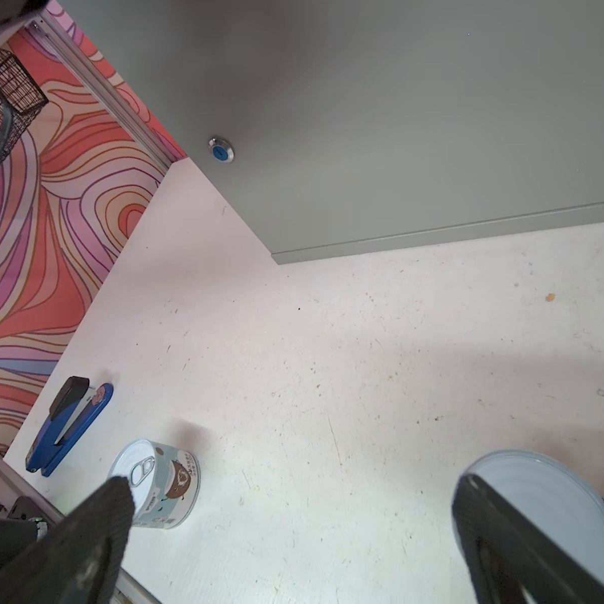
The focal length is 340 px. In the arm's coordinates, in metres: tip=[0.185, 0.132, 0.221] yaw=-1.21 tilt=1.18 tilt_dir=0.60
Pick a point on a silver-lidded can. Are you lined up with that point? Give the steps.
Silver-lidded can: pixel (545, 502)
Going straight down, the gripper lands at: (436, 540)
Error right in the image ~ 0.070 m
Error up in the image ~ 0.011 m
Image right, in the arm's axes = (cos(yaw), sin(yaw)) = (cos(-1.21), sin(-1.21)) = (0.353, -0.936)
Image up, in the arm's axes = (-sin(yaw), cos(yaw)) = (0.936, 0.353)
Move = error right * image right + error up * image up = 0.070 * (0.353, -0.936) + 0.011 * (0.936, 0.353) = (0.035, -0.062) m
Target = tip + move = (0.185, 0.132) + (0.035, -0.062) = (0.220, 0.070) m
Distance to move = sqrt(0.035**2 + (-0.062)**2) = 0.071 m
Lined up (within 0.02 m)? 0.071 >= 0.02, so no
